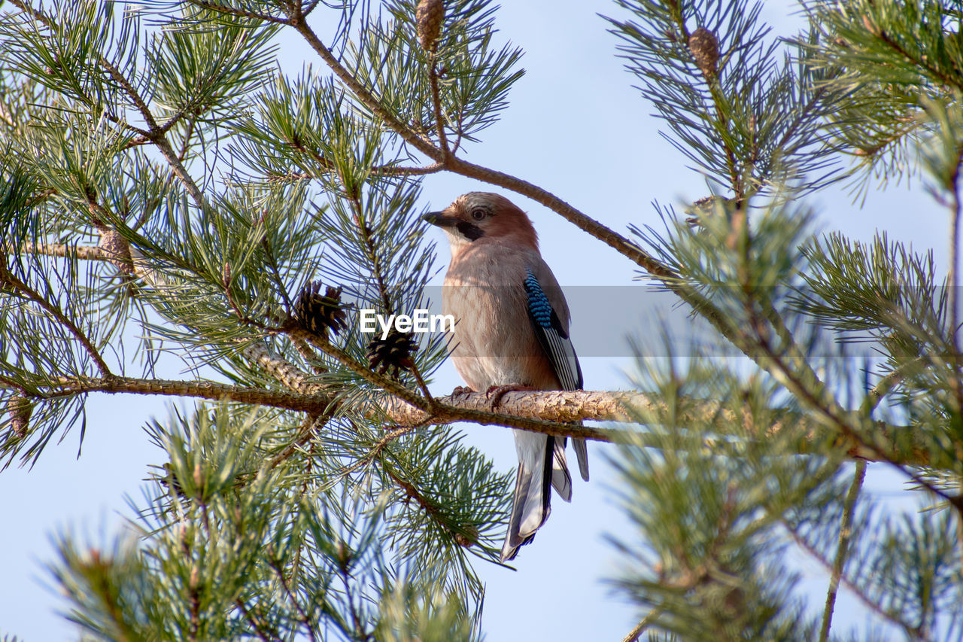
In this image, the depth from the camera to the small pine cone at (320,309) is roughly 874mm.
